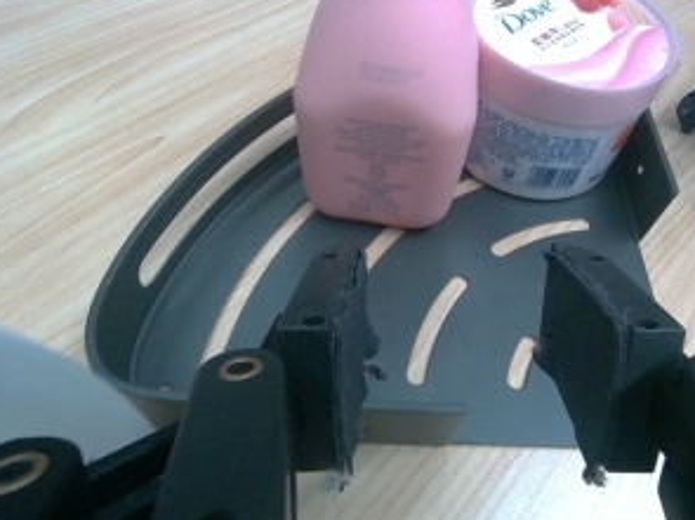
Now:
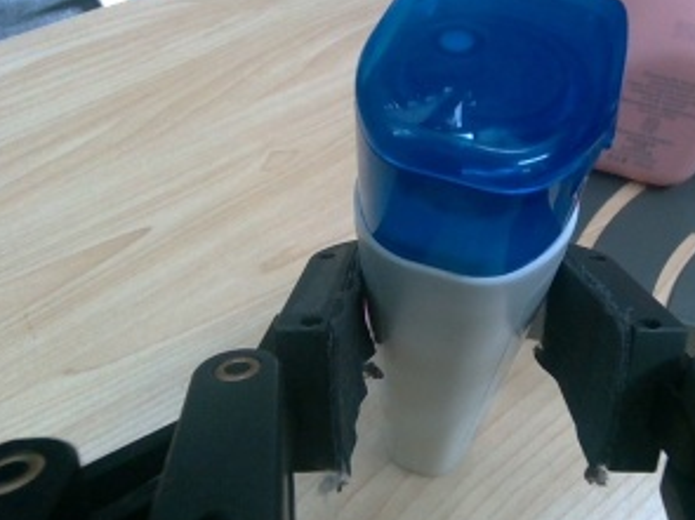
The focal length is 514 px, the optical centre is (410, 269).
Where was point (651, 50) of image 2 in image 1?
[345, 95]
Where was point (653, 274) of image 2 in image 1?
[412, 332]
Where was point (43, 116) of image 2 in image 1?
out of view
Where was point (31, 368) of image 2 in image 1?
out of view
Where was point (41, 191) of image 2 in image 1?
out of view
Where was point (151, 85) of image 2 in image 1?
out of view
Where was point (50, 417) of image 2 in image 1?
out of view
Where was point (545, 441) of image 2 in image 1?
out of view
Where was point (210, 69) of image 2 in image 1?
out of view
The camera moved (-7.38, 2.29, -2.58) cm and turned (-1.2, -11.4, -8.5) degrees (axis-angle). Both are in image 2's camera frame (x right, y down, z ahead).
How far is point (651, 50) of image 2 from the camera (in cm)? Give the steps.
Same point in image 1: (345, 95)
Lens distortion: small
Corrected for the turn = (345, 95) rotated by (1.2, 11.4, 8.5) degrees = (475, 83)
Shift in x = 475 − 651 = -176 px
Pixels from centre = 475 − 410 = 65 px
Depth = (focal length × move right − pixels from centre × move ahead) / shift = (514 × (-7.38) − 65 × (-2.58)) / (-176) = (-3793.32 − (-167.7)) / (-176) = -3625.62 / (-176) = 20.6 cm
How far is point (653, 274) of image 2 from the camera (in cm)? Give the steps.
Same point in image 1: (412, 332)
Lens distortion: small
Corrected for the turn = (412, 332) rotated by (1.2, 11.4, 8.5) degrees = (506, 329)
Shift in x = 506 − 653 = -147 px
Pixels from centre = 506 − 410 = 96 px
Depth = (focal length × move right − pixels from centre × move ahead) / shift = (514 × (-7.38) − 96 × (-2.58)) / (-147) = (-3793.32 − (-247.68)) / (-147) = -3545.64 / (-147) = 24.1 cm
